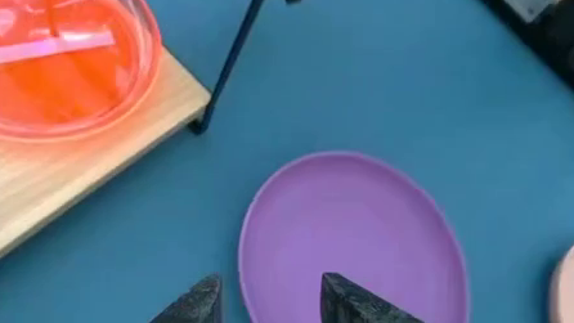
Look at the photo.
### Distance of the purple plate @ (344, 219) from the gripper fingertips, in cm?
Roughly 25.3 centimeters

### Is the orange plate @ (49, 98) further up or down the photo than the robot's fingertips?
Up

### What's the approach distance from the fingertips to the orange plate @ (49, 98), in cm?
Roughly 18.2 centimeters

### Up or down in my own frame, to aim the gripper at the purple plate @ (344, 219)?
Down

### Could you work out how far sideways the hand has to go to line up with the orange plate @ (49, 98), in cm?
Left by 13.6 centimeters

